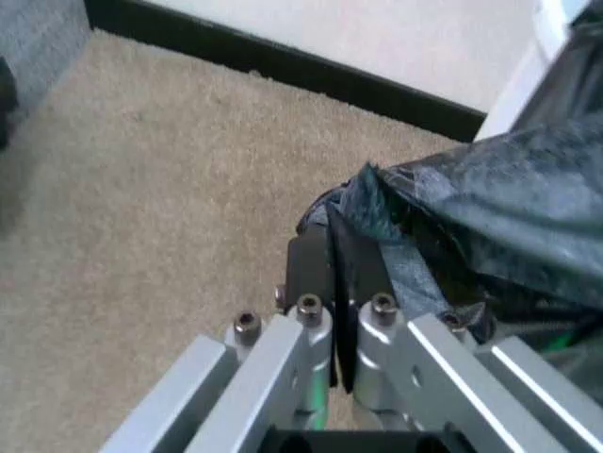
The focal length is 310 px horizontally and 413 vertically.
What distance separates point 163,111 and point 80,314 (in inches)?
9.63

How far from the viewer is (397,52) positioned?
19.23 inches

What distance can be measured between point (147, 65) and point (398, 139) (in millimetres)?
426

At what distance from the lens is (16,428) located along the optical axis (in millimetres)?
242

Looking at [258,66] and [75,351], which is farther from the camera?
[258,66]

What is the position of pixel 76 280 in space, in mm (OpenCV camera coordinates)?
(-224, 39, 307)

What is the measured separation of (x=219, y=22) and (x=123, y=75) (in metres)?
0.159

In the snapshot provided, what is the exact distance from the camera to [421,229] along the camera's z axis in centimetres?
12.3

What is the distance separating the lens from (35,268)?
0.995 feet

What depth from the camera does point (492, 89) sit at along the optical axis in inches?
20.00

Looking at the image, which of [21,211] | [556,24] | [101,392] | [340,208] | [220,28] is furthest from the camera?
[220,28]

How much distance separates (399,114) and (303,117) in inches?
6.98

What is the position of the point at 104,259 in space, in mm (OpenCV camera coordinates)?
(-208, 24, 324)

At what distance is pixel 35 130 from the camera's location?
38.3 centimetres

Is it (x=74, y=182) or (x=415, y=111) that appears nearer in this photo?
(x=74, y=182)

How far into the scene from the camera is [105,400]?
26.4cm

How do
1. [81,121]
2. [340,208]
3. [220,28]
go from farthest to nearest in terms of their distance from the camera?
1. [220,28]
2. [81,121]
3. [340,208]

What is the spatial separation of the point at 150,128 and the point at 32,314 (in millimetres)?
221

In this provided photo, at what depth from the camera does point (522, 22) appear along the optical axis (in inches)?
17.58

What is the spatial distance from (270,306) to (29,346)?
221 millimetres

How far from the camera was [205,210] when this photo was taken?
38.3 centimetres

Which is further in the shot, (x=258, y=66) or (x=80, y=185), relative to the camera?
(x=258, y=66)

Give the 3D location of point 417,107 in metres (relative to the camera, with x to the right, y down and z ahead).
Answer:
(0.212, -0.162, 0.535)
